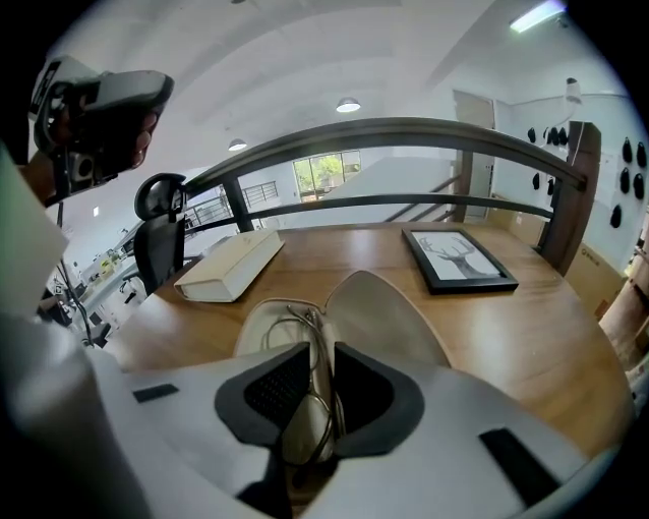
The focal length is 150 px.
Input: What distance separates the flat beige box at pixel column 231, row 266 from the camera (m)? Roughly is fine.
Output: I'd say 0.23m.
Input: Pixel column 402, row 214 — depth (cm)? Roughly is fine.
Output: I'd say 174cm.
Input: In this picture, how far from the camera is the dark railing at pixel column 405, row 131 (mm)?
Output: Roughly 315mm from the viewpoint.
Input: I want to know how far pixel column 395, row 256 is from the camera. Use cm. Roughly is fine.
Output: It's about 26cm away.
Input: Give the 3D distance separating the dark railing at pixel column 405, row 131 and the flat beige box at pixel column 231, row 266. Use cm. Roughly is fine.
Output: Somewhere around 52cm.
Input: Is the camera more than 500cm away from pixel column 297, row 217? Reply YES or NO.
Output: NO
